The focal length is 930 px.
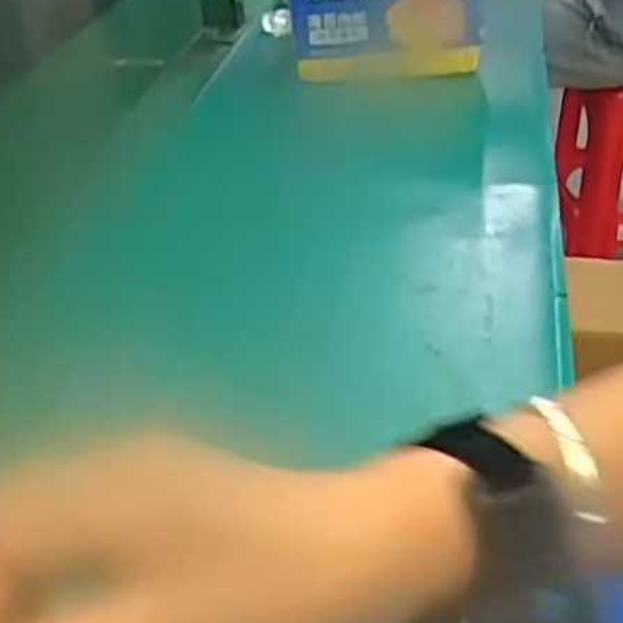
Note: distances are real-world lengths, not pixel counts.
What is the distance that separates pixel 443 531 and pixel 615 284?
1292 mm

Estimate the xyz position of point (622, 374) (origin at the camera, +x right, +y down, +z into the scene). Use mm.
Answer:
(107, 22, 314)

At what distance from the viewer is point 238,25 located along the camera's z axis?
3.200ft

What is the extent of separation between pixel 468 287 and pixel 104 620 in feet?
1.182

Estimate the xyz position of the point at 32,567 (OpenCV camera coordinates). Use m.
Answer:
(-0.063, 0.058, 0.219)

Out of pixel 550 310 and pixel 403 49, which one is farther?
pixel 403 49

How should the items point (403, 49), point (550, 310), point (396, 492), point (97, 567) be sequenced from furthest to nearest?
point (403, 49)
point (550, 310)
point (396, 492)
point (97, 567)

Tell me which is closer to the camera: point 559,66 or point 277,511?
point 277,511

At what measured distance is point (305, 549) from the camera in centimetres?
24.0

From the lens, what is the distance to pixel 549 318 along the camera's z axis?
518 mm

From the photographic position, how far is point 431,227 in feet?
1.957

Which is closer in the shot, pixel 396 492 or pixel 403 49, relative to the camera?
pixel 396 492

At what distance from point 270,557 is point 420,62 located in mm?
660

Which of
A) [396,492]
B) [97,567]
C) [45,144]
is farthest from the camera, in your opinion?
[45,144]

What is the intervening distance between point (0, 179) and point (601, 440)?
32.31 inches

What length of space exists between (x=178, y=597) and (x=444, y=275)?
35.4cm

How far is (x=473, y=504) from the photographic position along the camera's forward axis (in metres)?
0.262

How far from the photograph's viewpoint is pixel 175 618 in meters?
0.226

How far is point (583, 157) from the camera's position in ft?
6.702

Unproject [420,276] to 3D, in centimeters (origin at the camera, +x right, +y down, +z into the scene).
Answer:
(6.5, -2.1, 54.8)

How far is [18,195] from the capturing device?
972 millimetres

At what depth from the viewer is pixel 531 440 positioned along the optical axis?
0.286m

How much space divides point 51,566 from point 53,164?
78.7 centimetres
